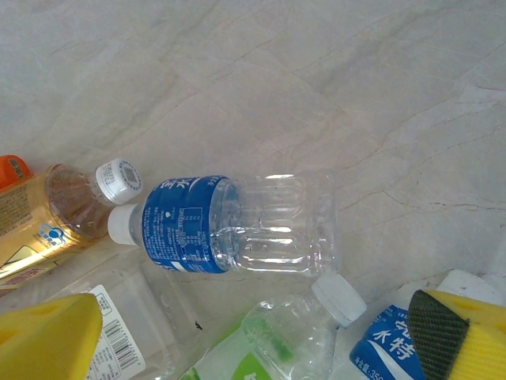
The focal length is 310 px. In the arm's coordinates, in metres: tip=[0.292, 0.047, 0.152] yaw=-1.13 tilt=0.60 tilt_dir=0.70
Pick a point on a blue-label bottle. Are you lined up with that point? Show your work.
Blue-label bottle: at (229, 226)
Going straight down, the gripper lands at: (278, 270)
Gap right in the image ≈ -0.028 m
Gap up in the image ≈ 0.025 m
Image right, in the arm's axes = (cos(yaw), sin(yaw)) = (cos(-1.13), sin(-1.13)) = (0.427, -0.904)
Image up, in the arm's axes = (-sin(yaw), cos(yaw)) = (0.904, 0.427)
Move = gap right × image right + gap up × image up = -0.028 × (0.427, -0.904) + 0.025 × (0.904, 0.427) = (0.011, 0.036) m
New position = tip + move = (0.292, 0.047) + (0.011, 0.036) = (0.303, 0.083) m
Distance to move = √(0.011² + 0.036²) = 0.038 m
Lined up (within 0.02 m)? 0.038 ≥ 0.02, so no
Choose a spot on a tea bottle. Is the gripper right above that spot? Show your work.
Tea bottle: at (63, 210)
Going straight down, the gripper lands at: (278, 270)
Gap right in the image ≈ -0.142 m
Gap up in the image ≈ 0.037 m
Image right, in the arm's axes = (cos(yaw), sin(yaw)) = (cos(-1.13), sin(-1.13)) = (0.427, -0.904)
Image up, in the arm's axes = (-sin(yaw), cos(yaw)) = (0.904, 0.427)
Move = gap right × image right + gap up × image up = -0.142 × (0.427, -0.904) + 0.037 × (0.904, 0.427) = (-0.027, 0.144) m
New position = tip + move = (0.292, 0.047) + (-0.027, 0.144) = (0.265, 0.191) m
Distance to move = √((-0.027)² + 0.144²) = 0.147 m
Lined up (within 0.02 m)? 0.147 ≥ 0.02, so no
